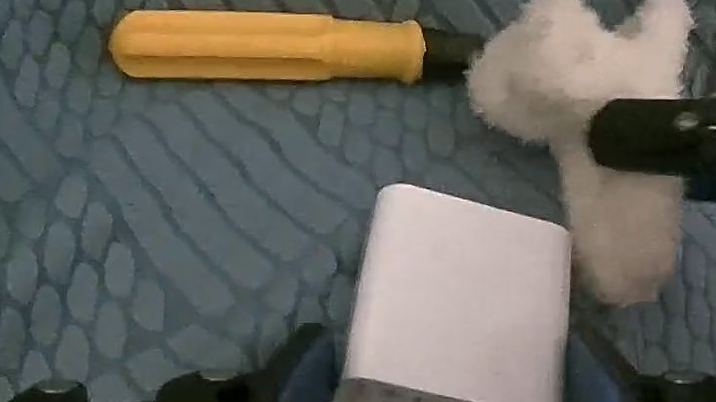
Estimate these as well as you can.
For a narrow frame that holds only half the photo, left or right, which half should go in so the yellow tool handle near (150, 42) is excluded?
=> right
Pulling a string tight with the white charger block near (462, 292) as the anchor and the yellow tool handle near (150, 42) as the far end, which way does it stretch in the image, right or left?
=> left
